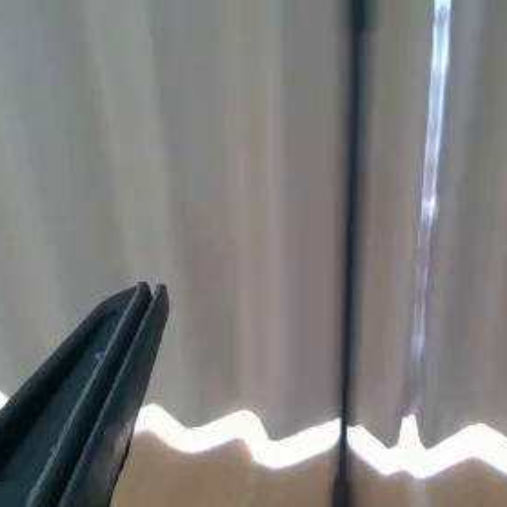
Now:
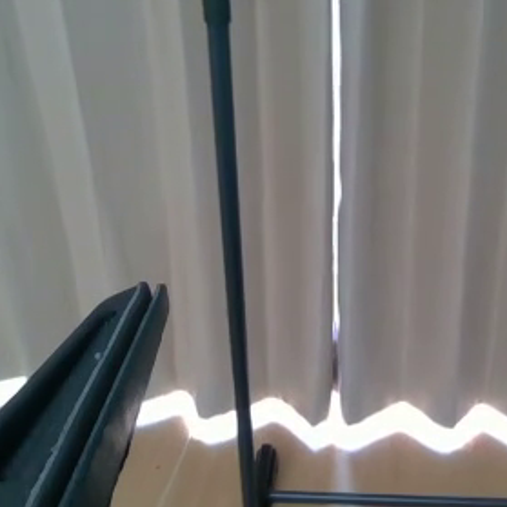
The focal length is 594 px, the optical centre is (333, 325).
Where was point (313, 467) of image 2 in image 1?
[389, 497]
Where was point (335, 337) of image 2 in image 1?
[415, 353]
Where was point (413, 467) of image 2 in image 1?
[494, 497]
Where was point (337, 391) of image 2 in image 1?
[412, 412]
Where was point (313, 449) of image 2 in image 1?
[384, 476]
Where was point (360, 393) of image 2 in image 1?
[438, 413]
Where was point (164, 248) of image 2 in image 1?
[234, 262]
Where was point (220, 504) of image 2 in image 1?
out of view
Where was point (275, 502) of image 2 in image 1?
out of view
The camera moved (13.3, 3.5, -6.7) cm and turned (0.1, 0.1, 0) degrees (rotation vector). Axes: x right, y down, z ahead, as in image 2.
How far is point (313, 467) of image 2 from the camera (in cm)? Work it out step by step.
Match in image 1: (389, 497)
Lens distortion: small
Corrected for the turn = (389, 497) rotated by (-0.1, -0.1, 0) degrees = (388, 498)
Parallax in x = 388 - 313 = 75 px
Pixels from centre = 388 - 333 = 55 px
Depth = (focal length * move right - pixels from centre * move ahead) / parallax = (594 * 13.3 - 55 * (-6.7)) / 75 = (7900.2 - (-368.5)) / 75 = 8268.7 / 75 = 110.2 cm
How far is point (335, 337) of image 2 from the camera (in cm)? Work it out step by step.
Match in image 1: (415, 353)
Lens distortion: small
Corrected for the turn = (415, 353) rotated by (-0.1, -0.1, 0) degrees = (414, 354)
Parallax in x = 414 - 335 = 79 px
Pixels from centre = 414 - 333 = 81 px
Depth = (focal length * move right - pixels from centre * move ahead) / parallax = (594 * 13.3 - 81 * (-6.7)) / 79 = (7900.2 - (-542.7)) / 79 = 8442.9 / 79 = 106.9 cm
